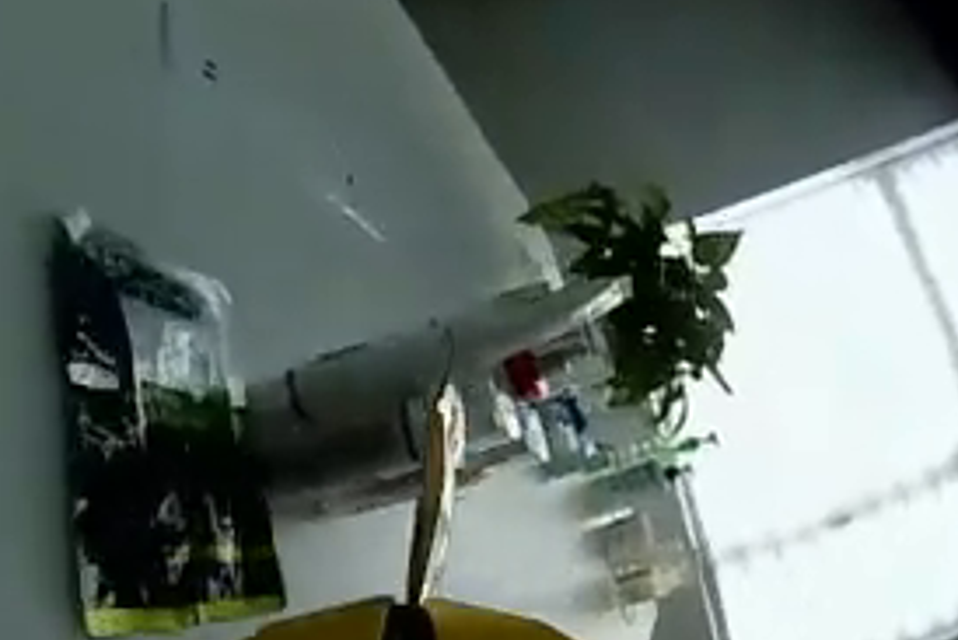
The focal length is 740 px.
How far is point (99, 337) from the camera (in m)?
0.26
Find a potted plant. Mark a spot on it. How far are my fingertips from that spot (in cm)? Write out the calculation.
Where the fingertips would meet: pixel (385, 548), depth ≈ 12.4 cm
Potted plant: pixel (666, 330), depth ≈ 105.8 cm
Ahead = object depth − fingertip depth = 105.8 − 12.4 = 93.4 cm
Right of the fingertips ≈ 40.1 cm
Down from the fingertips ≈ 5.0 cm
Total distance = √(ahead² + right² + down²) = √(93.4² + 40.1² + 5.0²) = 101.8 cm
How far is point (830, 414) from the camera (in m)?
2.16
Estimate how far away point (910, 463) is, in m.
2.00
